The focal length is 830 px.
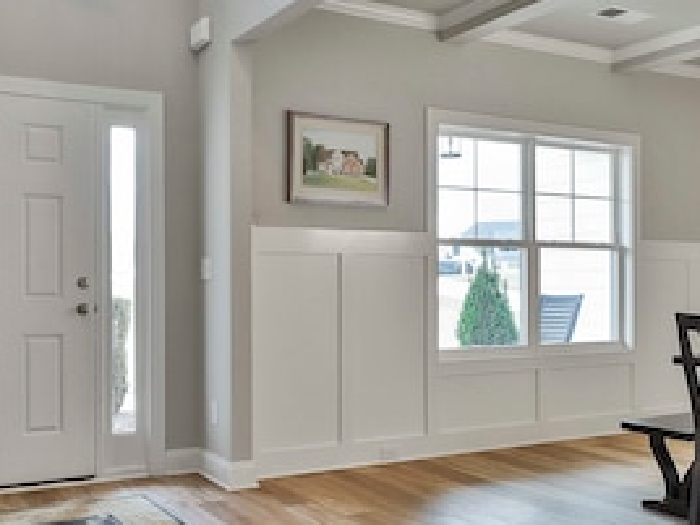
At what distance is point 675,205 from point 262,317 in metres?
3.48

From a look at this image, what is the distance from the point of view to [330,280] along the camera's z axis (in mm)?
4740

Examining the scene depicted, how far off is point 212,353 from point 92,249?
2.74 ft

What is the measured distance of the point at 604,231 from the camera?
6036mm

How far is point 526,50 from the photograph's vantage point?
5.64m

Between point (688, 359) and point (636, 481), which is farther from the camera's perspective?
point (636, 481)

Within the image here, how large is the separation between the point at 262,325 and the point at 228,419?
1.82ft

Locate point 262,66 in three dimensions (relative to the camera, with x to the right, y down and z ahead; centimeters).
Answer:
(-50, -108, 461)

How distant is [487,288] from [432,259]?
1.70 feet

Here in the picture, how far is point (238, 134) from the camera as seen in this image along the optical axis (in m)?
4.25

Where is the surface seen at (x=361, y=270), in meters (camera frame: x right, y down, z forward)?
(0.05, 0.05, 4.87)

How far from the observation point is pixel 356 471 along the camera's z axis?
4623 mm

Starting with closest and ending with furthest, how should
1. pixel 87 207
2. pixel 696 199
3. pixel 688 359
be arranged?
pixel 688 359 < pixel 87 207 < pixel 696 199

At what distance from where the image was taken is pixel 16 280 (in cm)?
405

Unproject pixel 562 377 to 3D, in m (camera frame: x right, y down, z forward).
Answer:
(1.40, 0.77, 5.68)

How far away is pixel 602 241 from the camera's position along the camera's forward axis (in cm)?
600

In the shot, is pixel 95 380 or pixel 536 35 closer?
pixel 95 380

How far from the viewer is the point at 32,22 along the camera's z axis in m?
4.15

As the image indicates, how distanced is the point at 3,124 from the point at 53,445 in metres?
1.64

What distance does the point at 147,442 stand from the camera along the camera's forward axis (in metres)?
4.40

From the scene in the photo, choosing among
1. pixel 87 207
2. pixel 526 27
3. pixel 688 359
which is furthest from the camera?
pixel 526 27

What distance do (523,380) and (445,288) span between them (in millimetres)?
830
